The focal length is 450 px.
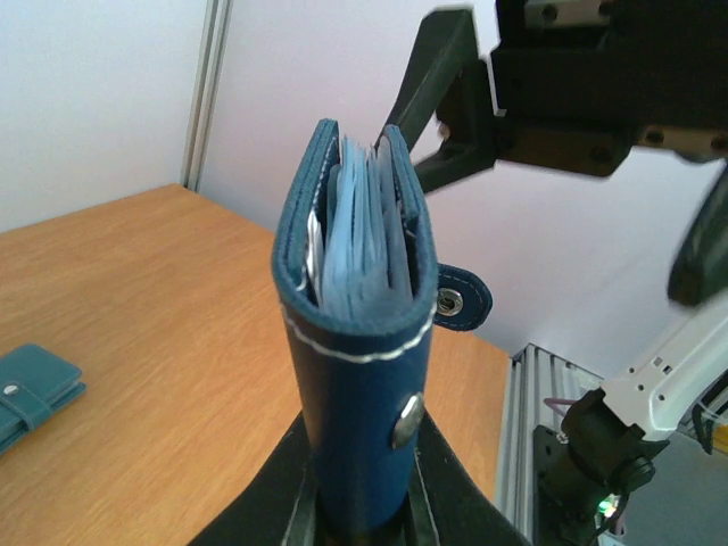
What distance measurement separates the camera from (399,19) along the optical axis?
0.664 meters

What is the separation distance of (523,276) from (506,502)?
14.77 inches

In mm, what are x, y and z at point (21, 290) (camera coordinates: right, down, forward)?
(-393, 24, 510)

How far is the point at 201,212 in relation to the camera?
80.3 cm

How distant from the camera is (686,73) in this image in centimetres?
13.5

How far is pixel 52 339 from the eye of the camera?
47.0 cm

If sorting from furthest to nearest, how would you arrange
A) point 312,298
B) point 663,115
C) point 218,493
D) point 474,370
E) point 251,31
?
point 251,31
point 474,370
point 218,493
point 663,115
point 312,298

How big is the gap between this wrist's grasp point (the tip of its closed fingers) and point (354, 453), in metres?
0.044

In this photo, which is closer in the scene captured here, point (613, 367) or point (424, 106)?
point (424, 106)

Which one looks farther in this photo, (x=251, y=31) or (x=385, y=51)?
(x=251, y=31)

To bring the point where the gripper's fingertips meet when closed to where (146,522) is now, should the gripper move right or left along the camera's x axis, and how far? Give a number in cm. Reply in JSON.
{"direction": "left", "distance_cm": 17.3}

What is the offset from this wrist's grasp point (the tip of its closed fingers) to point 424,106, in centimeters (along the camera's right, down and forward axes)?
(2.2, -9.1, 5.9)

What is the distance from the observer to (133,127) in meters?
0.710

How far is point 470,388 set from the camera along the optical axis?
2.098ft

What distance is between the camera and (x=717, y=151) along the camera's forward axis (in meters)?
0.146

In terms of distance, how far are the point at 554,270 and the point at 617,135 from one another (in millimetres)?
620

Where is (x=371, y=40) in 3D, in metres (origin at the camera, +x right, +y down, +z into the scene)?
(0.017, -0.356, 0.687)

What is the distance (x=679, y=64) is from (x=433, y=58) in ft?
0.247

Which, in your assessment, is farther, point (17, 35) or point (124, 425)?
point (17, 35)

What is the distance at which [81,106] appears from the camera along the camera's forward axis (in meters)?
0.608

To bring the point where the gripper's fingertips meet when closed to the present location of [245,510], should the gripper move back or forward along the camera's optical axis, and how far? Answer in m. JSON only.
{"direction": "back", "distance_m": 0.042}

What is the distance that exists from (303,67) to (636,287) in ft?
2.122

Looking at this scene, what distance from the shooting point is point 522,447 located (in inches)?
22.54

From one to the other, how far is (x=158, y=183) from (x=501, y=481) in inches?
29.20

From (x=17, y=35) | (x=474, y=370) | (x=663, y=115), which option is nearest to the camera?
(x=663, y=115)

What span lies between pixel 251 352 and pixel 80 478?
222 millimetres

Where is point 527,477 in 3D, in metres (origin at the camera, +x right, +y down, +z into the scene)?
(0.199, 0.247, 0.527)
